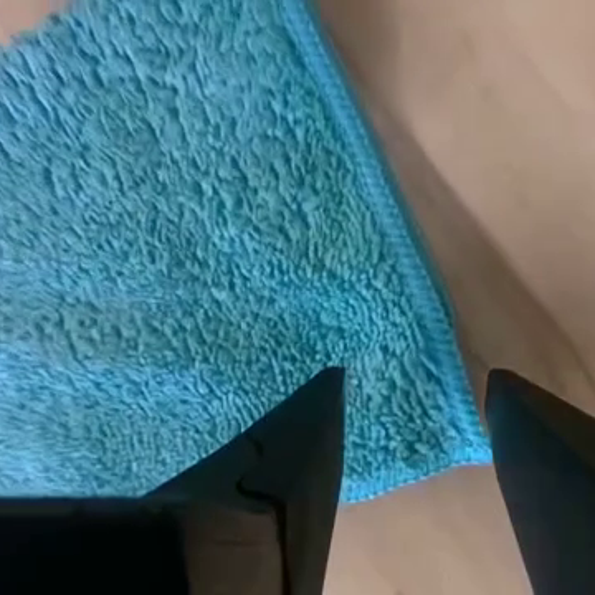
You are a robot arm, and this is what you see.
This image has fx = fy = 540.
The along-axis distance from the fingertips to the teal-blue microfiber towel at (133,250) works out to 1.6 in.
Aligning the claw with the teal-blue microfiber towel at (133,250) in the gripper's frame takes 2.9 in left and 0.8 in up.
